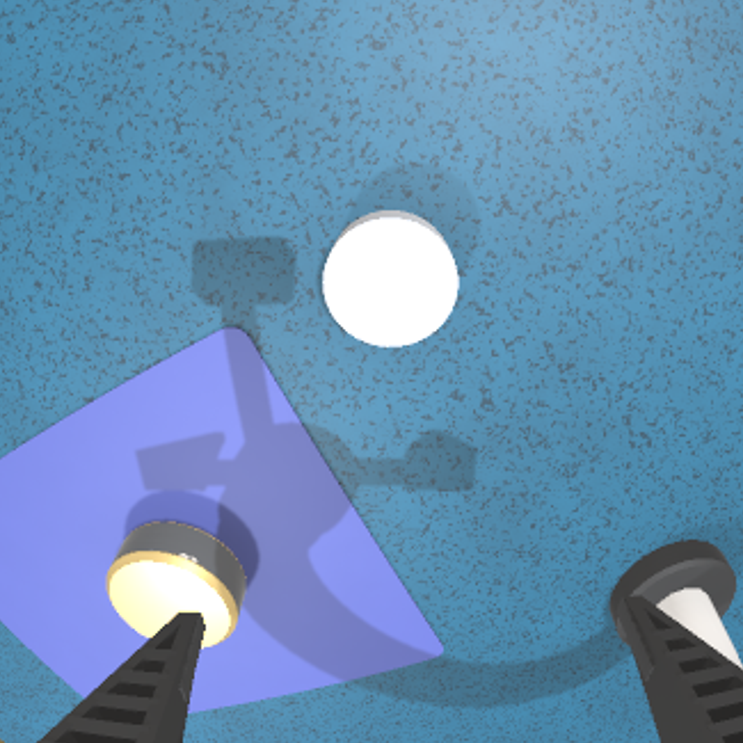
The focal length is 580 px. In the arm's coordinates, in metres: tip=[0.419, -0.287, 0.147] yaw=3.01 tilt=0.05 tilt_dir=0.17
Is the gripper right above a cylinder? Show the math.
Cylinder: at (389, 280)
Going straight down, the gripper lands at: (404, 337)
Gap right in the picture ≈ -0.007 m
Gap up in the picture ≈ 0.034 m
Picture right, in the arm's axes = (cos(yaw), sin(yaw)) = (cos(3.01), sin(3.01)) = (-0.991, 0.131)
Picture up, in the arm's axes = (-sin(yaw), cos(yaw)) = (-0.131, -0.991)
Move = gap right * picture right + gap up * picture up = -0.007 * (-0.991, 0.131) + 0.034 * (-0.131, -0.991) = (0.002, -0.035) m
New position = tip + move = (0.419, -0.287) + (0.002, -0.035) = (0.421, -0.322) m
Length of the move = sqrt(0.002^2 + (-0.035)^2) = 0.035 m
Lined up (within 0.02 m)? 0.035 >= 0.02, so no
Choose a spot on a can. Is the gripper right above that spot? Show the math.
Can: at (177, 579)
Going straight down, the gripper lands at: (404, 337)
Gap right in the picture ≈ -0.126 m
Gap up in the picture ≈ -0.128 m
Picture right, in the arm's axes = (cos(yaw), sin(yaw)) = (cos(3.01), sin(3.01)) = (-0.991, 0.131)
Picture up, in the arm's axes = (-sin(yaw), cos(yaw)) = (-0.131, -0.991)
Move = gap right * picture right + gap up * picture up = -0.126 * (-0.991, 0.131) + (-0.128) * (-0.131, -0.991) = (0.142, 0.110) m
New position = tip + move = (0.419, -0.287) + (0.142, 0.110) = (0.561, -0.177) m
Length of the move = sqrt(0.142^2 + 0.110^2) = 0.180 m
Lined up (within 0.02 m)? 0.180 >= 0.02, so no
